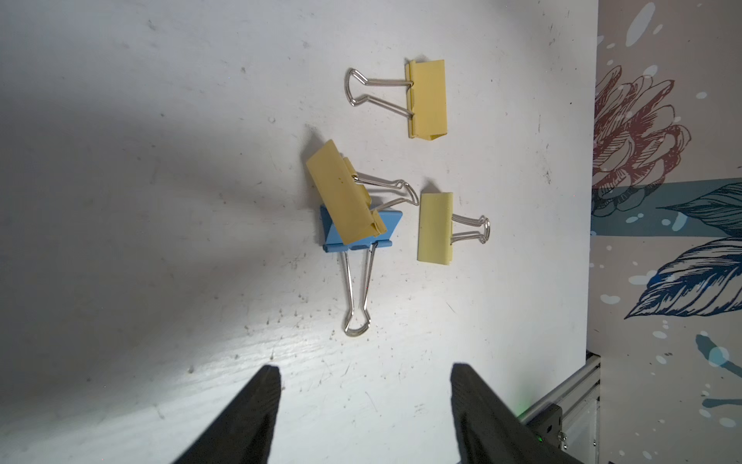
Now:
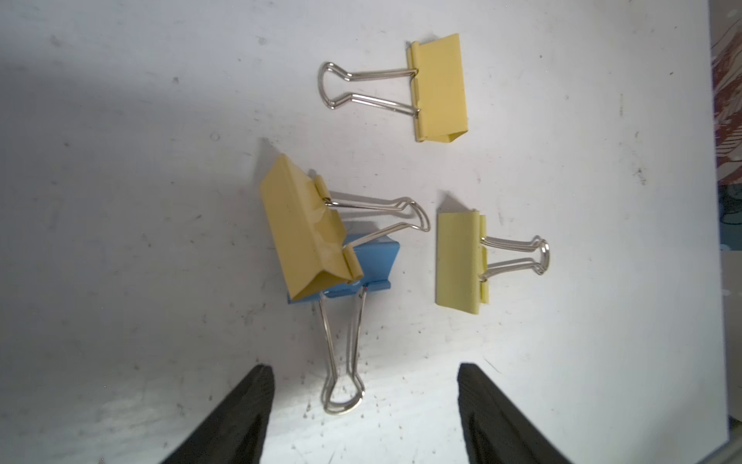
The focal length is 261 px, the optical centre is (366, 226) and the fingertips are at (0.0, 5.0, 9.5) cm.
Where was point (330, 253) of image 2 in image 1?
[368, 212]
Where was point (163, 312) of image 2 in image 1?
[235, 256]
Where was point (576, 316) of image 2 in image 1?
[503, 275]
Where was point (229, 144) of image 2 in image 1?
[282, 127]
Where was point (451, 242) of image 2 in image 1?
[431, 215]
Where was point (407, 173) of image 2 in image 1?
[402, 161]
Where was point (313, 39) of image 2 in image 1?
[341, 48]
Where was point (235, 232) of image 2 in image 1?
[285, 197]
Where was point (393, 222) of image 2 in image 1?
[394, 198]
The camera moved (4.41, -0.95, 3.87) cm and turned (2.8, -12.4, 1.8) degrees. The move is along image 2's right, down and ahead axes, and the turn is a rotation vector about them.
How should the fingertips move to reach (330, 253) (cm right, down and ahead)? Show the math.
Same point in image 1: (368, 212)
Lens distortion: small
With the camera's turn undone = (368, 212) rotated by (-2.8, 12.4, -1.8) degrees = (425, 224)
Parallax in x = 425 − 330 = 95 px
Pixels from centre = 425 − 366 = 59 px
Depth = (focal length × move right − pixels from centre × move ahead) ÷ parallax = (261 × 4.41 − 59 × 3.87) ÷ 95 = (1151.01 − 228.33) ÷ 95 = 922.68 ÷ 95 = 9.7 cm
Right of the camera = (x − centre x) × depth ÷ focal length = (330 − 366) × 9.7 ÷ 261 = -1.3 cm
Down from the camera = (y − centre y) × depth ÷ focal length = (253 − 226) × 9.7 ÷ 261 = 1.0 cm
Offset = (right, down, depth) − fingertips = (-1.3, 1.0, 9.7) − (0.0, 5.0, 9.5) = (-1.3, -4.0, 0.2) cm
Between the fingers? no
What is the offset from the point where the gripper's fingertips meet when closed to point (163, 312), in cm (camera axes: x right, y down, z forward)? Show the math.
Same point in image 1: (235, 256)
Lens distortion: small
With the camera's turn undone = (235, 256) rotated by (-2.8, 12.4, -1.8) degrees = (300, 269)
Parallax in x = 300 − 163 = 137 px
Pixels from centre = 300 − 366 = -66 px
Depth = (focal length × move right − pixels from centre × move ahead) ÷ parallax = (261 × 4.41 − (-66) × 3.87) ÷ 137 = (1151.01 − (-255.42)) ÷ 137 = 1406.43 ÷ 137 = 10.3 cm
Right of the camera ≈ -8.0 cm
Down from the camera ≈ 3.2 cm
Offset = (right, down, depth) − fingertips = (-8.0, 3.2, 10.3) − (0.0, 5.0, 9.5) = (-8.0, -1.8, 0.8) cm
Between the fingers? no
